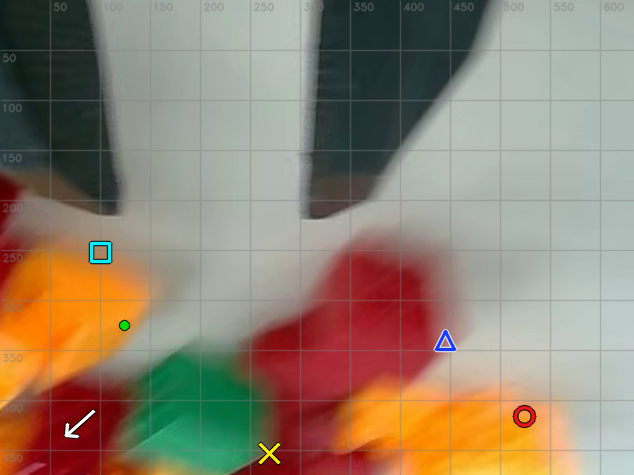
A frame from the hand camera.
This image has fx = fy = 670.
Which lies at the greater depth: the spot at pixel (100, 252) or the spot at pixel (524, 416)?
The spot at pixel (524, 416)

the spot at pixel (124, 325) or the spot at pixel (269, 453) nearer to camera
The spot at pixel (124, 325)

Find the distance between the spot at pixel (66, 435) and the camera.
23.7 cm

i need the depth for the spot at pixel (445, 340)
19.0 cm

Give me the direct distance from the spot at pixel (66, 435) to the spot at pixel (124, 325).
7.1 cm

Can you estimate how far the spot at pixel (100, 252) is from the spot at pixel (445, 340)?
10.1 cm

